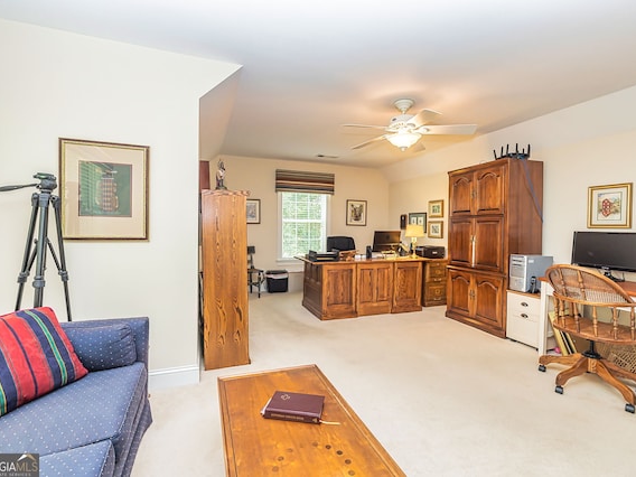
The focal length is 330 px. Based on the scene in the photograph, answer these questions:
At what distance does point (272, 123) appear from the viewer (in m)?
4.11

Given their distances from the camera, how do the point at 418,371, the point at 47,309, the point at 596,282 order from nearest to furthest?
the point at 47,309, the point at 596,282, the point at 418,371

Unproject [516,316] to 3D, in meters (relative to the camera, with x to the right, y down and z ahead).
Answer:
(2.13, 0.84, 3.50)

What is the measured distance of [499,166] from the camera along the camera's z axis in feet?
12.0

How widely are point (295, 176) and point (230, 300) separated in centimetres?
385

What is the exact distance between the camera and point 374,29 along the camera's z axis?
2.10 meters

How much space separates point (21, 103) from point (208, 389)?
2.31 meters

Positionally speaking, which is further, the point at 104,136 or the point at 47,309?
the point at 104,136

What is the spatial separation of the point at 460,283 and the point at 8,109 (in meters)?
4.64

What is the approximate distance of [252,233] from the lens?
6.18 m

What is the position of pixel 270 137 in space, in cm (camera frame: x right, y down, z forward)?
(-67, -143, 472)

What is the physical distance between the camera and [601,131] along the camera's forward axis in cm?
322

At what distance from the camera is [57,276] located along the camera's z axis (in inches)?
91.3

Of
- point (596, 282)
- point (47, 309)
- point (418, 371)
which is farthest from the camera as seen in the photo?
point (418, 371)

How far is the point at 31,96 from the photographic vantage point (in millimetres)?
2232

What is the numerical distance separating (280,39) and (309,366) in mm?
2123

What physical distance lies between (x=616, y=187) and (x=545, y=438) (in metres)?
2.57

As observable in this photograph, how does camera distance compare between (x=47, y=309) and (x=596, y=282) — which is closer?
(x=47, y=309)

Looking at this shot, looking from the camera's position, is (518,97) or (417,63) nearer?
(417,63)

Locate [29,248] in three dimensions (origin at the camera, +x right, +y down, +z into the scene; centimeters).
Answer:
(-173, 6, 205)

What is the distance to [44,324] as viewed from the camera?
1.61 meters

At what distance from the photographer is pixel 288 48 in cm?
236

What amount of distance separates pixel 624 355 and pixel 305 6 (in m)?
3.42
